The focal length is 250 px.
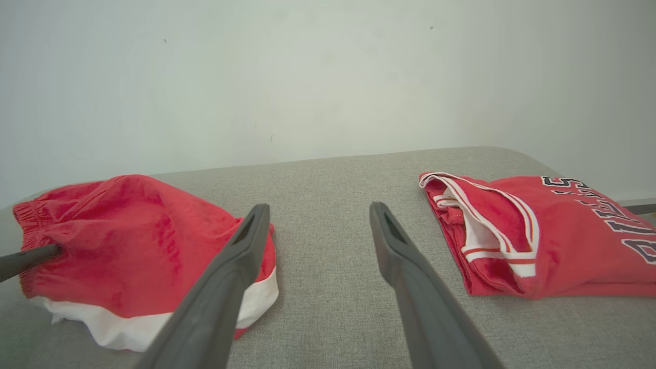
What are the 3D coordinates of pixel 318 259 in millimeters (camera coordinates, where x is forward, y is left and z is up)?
(242, 9, -55)

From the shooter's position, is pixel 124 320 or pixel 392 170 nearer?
pixel 124 320

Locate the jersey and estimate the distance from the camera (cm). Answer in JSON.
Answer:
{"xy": [538, 236], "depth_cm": 20.1}

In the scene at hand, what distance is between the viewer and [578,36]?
496 millimetres

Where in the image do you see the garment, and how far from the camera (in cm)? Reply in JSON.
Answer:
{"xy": [128, 230], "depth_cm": 22.7}

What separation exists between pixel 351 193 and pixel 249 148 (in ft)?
1.366

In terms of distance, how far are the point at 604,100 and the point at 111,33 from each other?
1.143 metres

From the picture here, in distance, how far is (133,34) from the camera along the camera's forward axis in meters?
0.527

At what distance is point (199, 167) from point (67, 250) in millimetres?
502

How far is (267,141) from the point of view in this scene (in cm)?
64.2

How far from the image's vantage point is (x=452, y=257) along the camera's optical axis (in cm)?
23.0

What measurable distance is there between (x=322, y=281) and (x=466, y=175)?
0.882 ft

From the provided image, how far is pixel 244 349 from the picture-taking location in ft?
0.603

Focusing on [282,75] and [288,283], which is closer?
[288,283]

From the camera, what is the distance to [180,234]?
0.741 feet

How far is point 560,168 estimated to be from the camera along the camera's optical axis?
63.9 cm

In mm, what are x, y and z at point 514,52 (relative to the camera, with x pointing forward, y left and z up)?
(520, -402, 324)

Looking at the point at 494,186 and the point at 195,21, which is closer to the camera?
the point at 494,186

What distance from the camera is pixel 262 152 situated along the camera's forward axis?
65.9 centimetres
